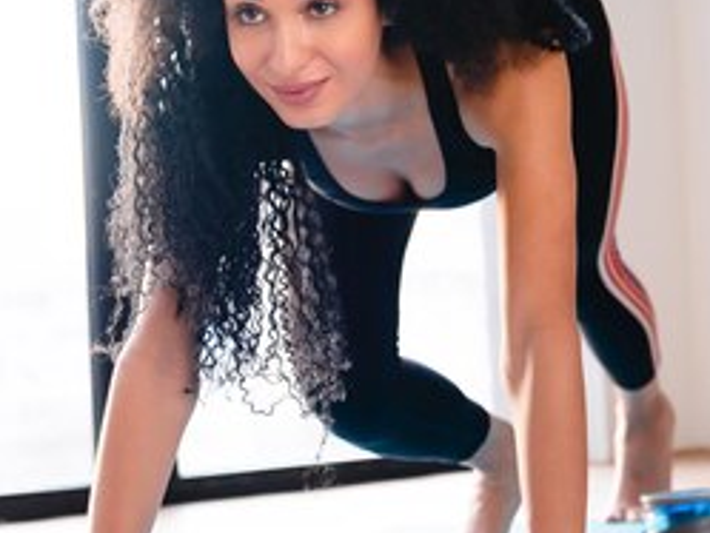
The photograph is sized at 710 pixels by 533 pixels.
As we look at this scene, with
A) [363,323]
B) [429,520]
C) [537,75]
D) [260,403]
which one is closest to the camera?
[537,75]

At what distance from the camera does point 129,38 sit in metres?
1.79

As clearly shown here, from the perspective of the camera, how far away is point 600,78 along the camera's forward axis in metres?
2.26

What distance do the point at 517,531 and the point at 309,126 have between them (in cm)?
125

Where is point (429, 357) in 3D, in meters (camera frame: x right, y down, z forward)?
(0.16, 0.20, 4.13)

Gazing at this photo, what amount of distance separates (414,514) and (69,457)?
2.60 feet

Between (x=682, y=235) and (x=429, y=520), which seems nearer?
(x=429, y=520)

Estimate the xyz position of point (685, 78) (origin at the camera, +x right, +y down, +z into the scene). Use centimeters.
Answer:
(71, -41, 410)

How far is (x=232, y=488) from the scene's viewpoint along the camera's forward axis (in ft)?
12.4

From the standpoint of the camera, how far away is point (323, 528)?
10.4 ft

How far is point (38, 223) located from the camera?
369 cm

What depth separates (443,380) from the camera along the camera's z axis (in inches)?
89.3

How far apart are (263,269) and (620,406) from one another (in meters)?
0.93

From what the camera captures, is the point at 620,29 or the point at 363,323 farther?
the point at 620,29

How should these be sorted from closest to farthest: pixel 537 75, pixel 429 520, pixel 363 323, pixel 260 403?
pixel 537 75 → pixel 363 323 → pixel 429 520 → pixel 260 403

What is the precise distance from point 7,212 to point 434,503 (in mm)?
998

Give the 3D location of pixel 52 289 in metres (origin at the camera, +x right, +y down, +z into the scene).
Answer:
(-0.59, 0.04, 3.71)

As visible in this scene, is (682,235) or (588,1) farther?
(682,235)

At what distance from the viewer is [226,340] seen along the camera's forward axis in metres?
1.82

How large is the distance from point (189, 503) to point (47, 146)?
752 mm

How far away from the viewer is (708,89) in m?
4.06

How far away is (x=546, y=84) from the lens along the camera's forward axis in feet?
5.59

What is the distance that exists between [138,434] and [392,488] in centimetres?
205
